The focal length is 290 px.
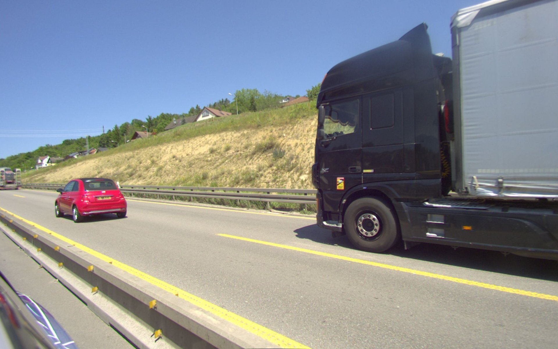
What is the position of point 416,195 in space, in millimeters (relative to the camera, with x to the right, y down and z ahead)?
(2685, 394, 5504)

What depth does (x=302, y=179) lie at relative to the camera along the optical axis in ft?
56.2

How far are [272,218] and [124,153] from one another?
4666cm

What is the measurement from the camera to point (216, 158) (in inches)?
1067

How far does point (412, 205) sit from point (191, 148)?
31269 mm

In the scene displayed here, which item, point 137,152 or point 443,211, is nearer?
point 443,211

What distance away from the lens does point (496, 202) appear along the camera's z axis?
186 inches

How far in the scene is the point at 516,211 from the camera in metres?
4.15

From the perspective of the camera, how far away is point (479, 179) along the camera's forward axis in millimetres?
4373

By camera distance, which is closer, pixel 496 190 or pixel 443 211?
pixel 496 190

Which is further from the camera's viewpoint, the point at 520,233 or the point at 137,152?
the point at 137,152

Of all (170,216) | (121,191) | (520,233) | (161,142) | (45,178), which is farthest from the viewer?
(45,178)

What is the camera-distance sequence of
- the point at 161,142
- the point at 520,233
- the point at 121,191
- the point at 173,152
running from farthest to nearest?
the point at 161,142
the point at 173,152
the point at 121,191
the point at 520,233

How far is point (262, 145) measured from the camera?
23.6 meters

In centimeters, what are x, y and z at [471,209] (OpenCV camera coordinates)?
(301, 54, 443)

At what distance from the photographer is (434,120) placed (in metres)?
4.75

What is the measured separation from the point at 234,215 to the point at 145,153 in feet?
117

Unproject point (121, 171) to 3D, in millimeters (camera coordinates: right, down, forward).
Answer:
(-20605, -325, 39118)

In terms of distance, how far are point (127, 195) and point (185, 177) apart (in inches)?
658

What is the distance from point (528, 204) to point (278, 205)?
934cm

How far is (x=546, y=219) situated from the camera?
12.7 feet

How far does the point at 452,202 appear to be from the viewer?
4.59 m

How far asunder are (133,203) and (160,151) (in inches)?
1228
